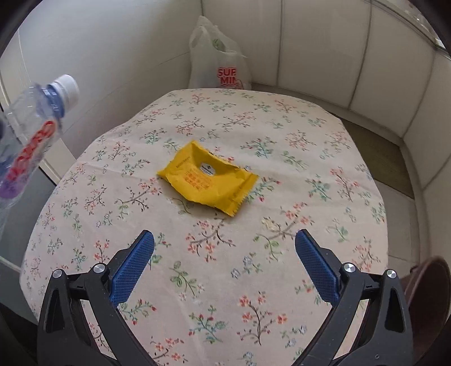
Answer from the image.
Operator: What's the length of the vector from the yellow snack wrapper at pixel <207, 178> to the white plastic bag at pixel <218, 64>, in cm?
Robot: 64 cm
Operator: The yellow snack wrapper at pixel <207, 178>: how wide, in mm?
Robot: 68 mm
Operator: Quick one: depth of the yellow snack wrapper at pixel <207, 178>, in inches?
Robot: 9 in
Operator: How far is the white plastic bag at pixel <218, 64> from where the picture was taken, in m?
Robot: 0.62 m
